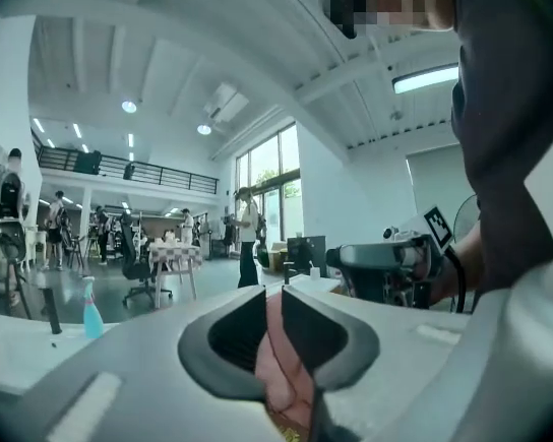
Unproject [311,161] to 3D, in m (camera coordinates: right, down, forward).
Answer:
(0.904, -1.528, 3.676)

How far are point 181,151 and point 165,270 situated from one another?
6.066 metres

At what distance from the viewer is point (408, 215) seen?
2.327 m

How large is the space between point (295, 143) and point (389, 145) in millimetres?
2749

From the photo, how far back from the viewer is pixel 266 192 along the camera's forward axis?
205.01 inches

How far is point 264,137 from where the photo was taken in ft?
17.145

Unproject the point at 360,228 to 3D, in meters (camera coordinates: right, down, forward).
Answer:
(1.739, 0.162, 2.958)

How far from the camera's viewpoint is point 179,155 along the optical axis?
5.562m

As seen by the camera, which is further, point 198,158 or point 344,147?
point 198,158

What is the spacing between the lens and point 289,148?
457.0 centimetres

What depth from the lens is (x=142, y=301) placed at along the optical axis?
4.978ft

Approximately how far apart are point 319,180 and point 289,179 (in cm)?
118.0

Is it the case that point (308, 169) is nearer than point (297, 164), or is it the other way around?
point (308, 169)

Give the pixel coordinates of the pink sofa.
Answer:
(282, 374)

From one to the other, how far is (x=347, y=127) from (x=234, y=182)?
500.0 centimetres

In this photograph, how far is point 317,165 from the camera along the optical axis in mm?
3564

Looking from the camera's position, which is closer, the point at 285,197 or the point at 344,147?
the point at 344,147

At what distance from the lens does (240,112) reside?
4.515 meters
